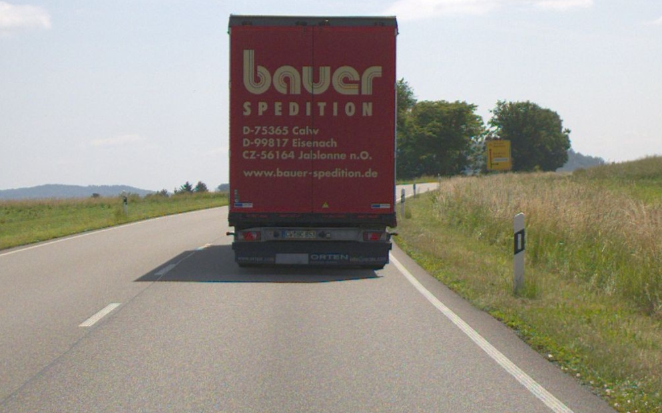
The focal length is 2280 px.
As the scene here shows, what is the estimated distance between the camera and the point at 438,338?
21487 mm

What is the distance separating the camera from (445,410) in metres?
15.0

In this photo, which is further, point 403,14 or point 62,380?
point 403,14

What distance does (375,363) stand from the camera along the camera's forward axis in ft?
60.8

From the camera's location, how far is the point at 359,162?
33864mm

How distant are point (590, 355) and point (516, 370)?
1.57 m

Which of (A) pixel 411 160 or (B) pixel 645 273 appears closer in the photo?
(B) pixel 645 273

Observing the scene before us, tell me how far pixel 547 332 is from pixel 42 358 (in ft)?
18.6

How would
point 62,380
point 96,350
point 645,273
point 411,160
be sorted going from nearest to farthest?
point 62,380, point 96,350, point 645,273, point 411,160

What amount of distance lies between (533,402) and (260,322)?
26.6 ft

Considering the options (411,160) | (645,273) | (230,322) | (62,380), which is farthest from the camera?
(411,160)

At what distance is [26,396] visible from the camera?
15.5m

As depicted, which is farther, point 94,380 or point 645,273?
point 645,273

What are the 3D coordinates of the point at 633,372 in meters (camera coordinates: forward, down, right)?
(17.29, 1.25, 2.28)

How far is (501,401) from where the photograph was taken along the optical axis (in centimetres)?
1555

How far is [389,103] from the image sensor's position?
33.9 meters

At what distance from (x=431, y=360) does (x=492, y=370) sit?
0.89 meters

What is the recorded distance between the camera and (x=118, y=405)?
49.0 feet

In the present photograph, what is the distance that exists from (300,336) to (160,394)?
591 centimetres

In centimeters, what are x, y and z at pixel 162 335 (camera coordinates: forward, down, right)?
(2124, 120, -157)

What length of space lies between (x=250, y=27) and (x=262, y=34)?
0.21 metres

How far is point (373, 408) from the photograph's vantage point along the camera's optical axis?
15051 mm

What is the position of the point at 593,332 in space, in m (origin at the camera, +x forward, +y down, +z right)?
(21.80, 1.20, 2.50)
